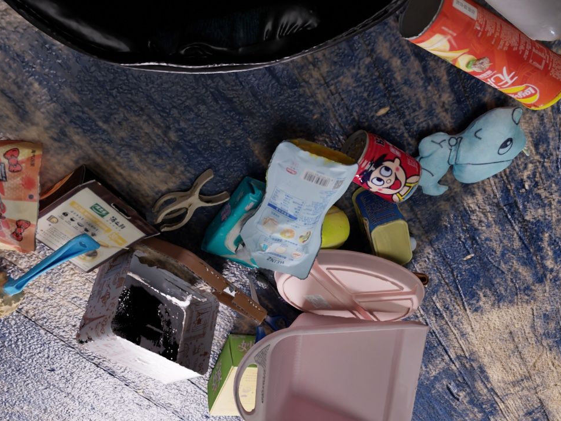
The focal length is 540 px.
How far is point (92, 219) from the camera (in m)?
0.646
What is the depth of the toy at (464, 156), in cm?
73.0
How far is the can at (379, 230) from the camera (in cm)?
76.5
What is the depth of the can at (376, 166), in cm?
69.7
